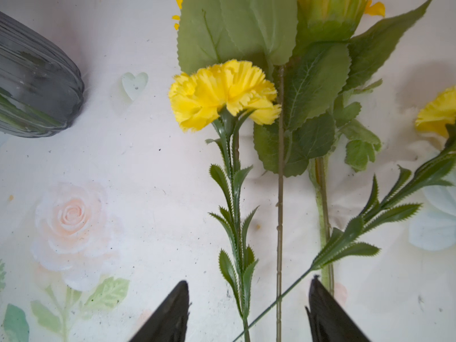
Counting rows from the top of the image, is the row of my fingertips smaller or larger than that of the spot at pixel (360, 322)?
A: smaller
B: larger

A: smaller

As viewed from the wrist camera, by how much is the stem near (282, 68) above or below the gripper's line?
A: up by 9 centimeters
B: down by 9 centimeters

A: up by 9 centimeters

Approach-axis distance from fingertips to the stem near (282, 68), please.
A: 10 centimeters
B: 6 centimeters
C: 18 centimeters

A: 10 centimeters

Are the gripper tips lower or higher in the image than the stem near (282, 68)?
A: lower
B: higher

A: lower

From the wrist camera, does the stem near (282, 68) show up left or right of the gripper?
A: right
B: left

A: right

